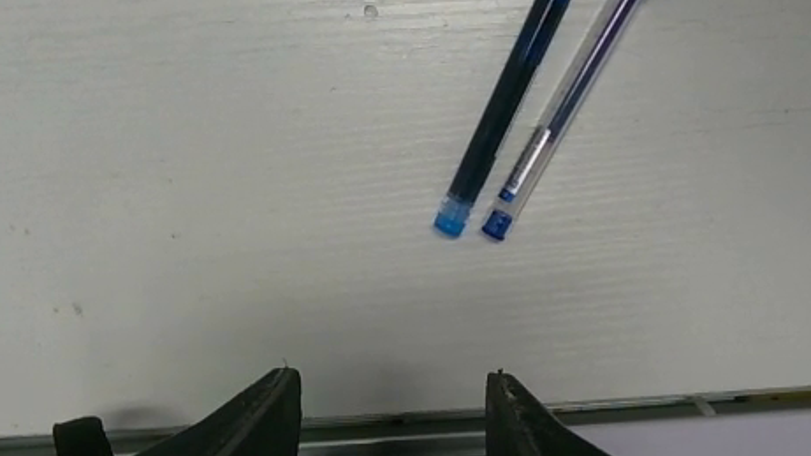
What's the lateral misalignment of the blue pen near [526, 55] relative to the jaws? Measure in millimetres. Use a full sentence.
Centering the tool tip on the blue pen near [526, 55] calls for a sideways translation of 38 mm to the right.
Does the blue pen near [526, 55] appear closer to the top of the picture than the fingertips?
Yes.
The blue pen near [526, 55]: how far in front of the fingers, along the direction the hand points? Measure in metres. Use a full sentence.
The axial distance from the jaws to the blue pen near [526, 55] is 0.11 m.
